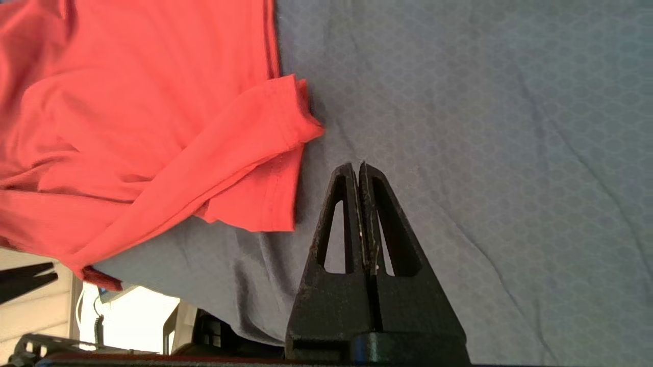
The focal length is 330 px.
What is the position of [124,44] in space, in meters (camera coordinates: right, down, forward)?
(-0.196, -0.137, 0.317)

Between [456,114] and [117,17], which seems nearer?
[456,114]

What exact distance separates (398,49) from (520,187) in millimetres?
111

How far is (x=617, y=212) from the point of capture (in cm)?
16.3

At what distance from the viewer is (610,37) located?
16.4 centimetres

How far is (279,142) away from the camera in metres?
0.207

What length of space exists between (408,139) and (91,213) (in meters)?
0.327

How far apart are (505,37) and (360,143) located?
0.102 metres

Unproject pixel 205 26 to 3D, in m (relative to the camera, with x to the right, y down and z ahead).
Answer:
(-0.099, -0.129, 0.268)

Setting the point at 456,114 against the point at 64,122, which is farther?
the point at 64,122

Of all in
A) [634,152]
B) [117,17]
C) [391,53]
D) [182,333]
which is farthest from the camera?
[182,333]

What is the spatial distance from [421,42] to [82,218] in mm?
368

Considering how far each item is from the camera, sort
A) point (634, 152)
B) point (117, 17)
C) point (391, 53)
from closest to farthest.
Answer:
1. point (634, 152)
2. point (391, 53)
3. point (117, 17)

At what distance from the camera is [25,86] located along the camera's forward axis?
386 mm

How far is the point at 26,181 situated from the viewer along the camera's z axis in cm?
39.9

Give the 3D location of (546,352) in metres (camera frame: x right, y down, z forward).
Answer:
(0.120, 0.091, 0.181)

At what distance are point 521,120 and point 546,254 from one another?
0.243ft

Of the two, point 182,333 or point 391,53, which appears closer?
point 391,53

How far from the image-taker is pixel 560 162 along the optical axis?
0.569 ft

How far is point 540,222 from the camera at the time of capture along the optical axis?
0.584 feet

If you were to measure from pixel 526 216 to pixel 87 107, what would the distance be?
1.308ft

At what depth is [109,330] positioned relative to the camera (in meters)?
1.208

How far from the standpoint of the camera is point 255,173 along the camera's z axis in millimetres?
225
